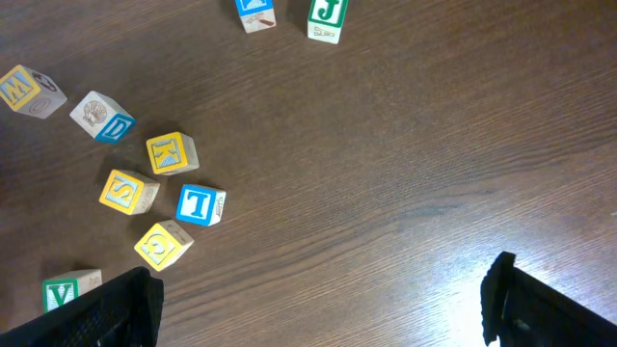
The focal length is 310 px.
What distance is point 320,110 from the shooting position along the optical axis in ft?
0.977

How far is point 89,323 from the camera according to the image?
6.5 cm

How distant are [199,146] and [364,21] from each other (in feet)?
0.655

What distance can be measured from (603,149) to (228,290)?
14.88 inches

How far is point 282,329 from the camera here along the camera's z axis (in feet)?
0.945

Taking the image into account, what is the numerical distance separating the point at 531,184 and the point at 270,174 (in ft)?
0.810

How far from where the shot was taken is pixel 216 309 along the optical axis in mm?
289

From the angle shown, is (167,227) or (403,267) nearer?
(167,227)

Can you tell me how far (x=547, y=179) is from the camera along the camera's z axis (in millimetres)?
293

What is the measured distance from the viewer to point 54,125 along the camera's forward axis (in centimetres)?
29.8

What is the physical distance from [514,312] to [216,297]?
263 mm

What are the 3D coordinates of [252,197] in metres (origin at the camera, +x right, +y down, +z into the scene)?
(-0.050, 0.023, 0.294)

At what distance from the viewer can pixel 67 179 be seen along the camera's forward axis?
29.6 centimetres

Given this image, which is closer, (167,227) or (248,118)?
(167,227)

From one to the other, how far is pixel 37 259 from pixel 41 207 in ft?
0.161

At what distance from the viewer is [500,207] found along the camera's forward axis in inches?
11.50

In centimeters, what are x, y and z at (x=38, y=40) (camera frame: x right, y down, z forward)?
(-26.1, -12.9, 30.3)

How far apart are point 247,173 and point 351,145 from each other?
0.102m

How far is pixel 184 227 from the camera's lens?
0.958 ft

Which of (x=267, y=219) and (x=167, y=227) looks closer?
(x=167, y=227)

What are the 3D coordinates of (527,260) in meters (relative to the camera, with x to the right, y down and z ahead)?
(0.208, 0.082, 0.290)
